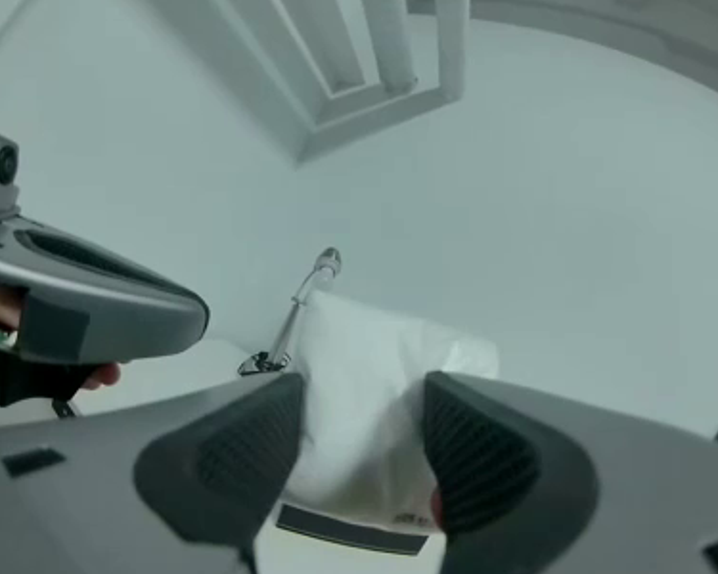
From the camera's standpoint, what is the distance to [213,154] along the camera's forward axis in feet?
2.257

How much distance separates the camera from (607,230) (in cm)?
71.1

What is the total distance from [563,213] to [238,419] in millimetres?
975

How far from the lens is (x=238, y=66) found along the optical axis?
629mm

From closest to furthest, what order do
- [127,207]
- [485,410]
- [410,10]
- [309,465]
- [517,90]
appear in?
[485,410]
[309,465]
[127,207]
[517,90]
[410,10]

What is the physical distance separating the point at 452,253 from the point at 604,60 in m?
1.059

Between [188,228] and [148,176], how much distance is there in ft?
0.602

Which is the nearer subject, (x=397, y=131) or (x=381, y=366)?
(x=381, y=366)

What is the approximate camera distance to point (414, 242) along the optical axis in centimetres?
86.9

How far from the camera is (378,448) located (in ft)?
0.390

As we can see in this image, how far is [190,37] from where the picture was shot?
474 mm

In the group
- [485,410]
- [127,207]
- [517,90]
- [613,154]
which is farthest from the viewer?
[517,90]

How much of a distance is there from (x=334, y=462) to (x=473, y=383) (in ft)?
0.218

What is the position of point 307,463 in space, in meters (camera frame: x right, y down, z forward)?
(-0.022, 0.077, 0.119)

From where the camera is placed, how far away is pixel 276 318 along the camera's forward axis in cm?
96.9

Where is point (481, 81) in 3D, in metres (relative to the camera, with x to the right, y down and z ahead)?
(0.468, -0.749, 0.858)

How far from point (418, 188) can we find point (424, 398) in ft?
2.818

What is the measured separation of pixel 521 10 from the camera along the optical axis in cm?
94.7

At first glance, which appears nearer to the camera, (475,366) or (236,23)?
(475,366)

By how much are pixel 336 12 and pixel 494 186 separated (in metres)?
0.784

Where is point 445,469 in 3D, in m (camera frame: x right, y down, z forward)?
(0.034, 0.074, 0.107)

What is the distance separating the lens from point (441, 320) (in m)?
0.825
